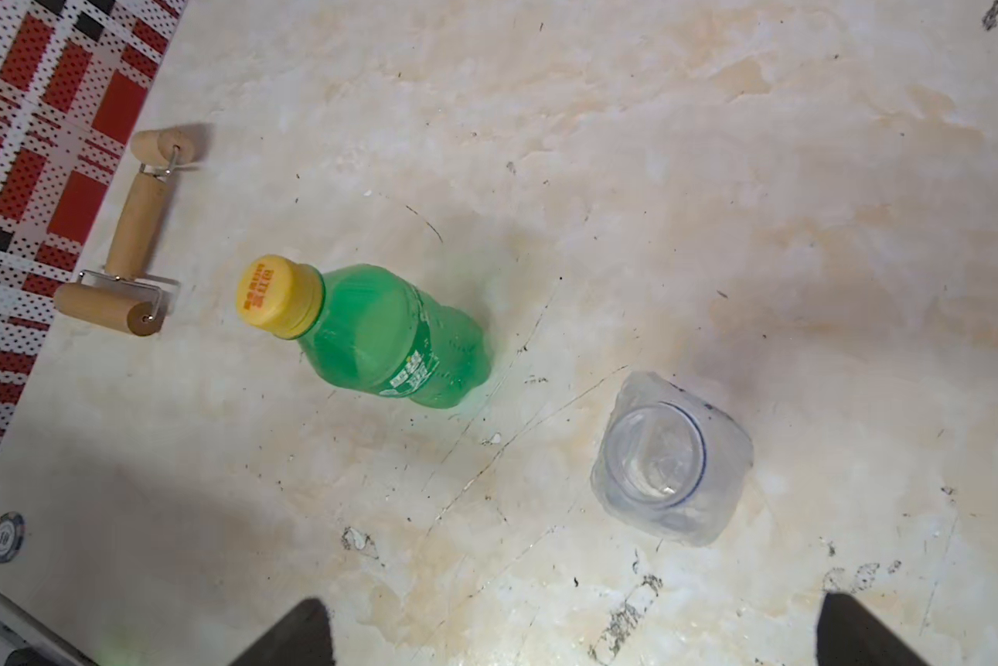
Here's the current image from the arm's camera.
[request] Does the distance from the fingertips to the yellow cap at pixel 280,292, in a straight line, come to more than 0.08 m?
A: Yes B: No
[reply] A
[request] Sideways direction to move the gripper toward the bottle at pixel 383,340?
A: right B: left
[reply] B
